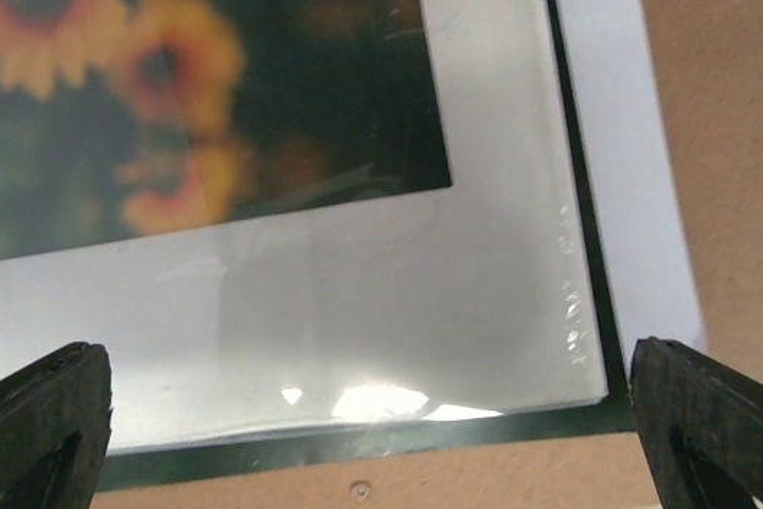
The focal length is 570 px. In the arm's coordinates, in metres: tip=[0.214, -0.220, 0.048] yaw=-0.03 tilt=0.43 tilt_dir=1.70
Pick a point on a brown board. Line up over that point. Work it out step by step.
Brown board: at (723, 116)
Spot straight below the gripper: (382, 317)
Offset right in the image ~ 0.074 m
Offset up in the image ~ 0.044 m
Image right, in the arm's axes = (cos(yaw), sin(yaw)) = (cos(-0.03), sin(-0.03)) = (1.000, -0.030)
Image up, in the arm's axes = (-sin(yaw), cos(yaw)) = (0.030, 1.000)
Move = offset right * image right + offset up * image up = 0.074 * (1.000, -0.030) + 0.044 * (0.030, 1.000) = (0.075, 0.042) m
Goal = tip + move = (0.214, -0.220) + (0.075, 0.042) = (0.289, -0.178) m
Length of the move = sqrt(0.075**2 + 0.042**2) = 0.086 m
Lined up before the move (within 0.02 m)? 0.086 >= 0.02, so no
